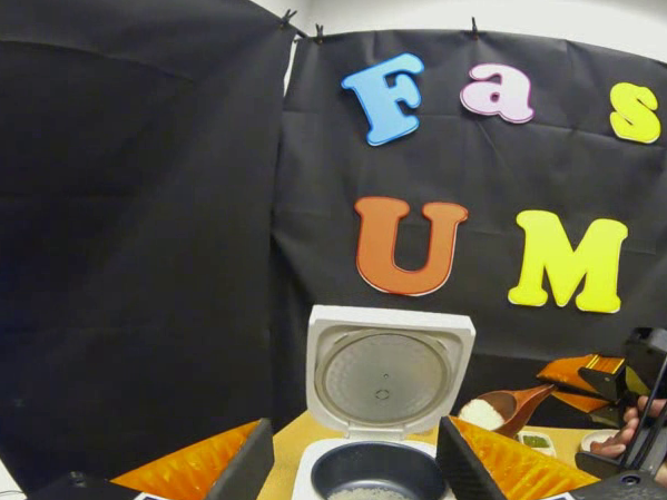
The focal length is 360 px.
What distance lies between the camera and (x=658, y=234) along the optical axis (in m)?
0.736

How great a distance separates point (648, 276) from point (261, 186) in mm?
1253

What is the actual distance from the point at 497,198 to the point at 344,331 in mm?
726

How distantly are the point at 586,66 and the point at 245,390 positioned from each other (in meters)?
1.699

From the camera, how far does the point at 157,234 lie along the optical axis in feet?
2.736

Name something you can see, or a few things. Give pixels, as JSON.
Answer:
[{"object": "brown wooden spoon", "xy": [506, 409]}]

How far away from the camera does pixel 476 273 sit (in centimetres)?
96.2

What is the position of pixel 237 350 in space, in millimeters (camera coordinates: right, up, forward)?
(-304, -348, 1039)

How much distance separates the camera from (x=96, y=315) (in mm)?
694

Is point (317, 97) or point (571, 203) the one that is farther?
point (317, 97)

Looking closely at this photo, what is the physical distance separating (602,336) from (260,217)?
113.8 cm

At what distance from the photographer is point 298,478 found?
0.411 metres

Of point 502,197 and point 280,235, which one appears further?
point 280,235

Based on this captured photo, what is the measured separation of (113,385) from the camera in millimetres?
709

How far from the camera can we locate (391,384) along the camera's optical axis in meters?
0.520

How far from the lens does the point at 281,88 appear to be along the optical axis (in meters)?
1.143

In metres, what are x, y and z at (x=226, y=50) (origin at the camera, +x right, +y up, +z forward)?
(-0.353, 0.715, 0.923)
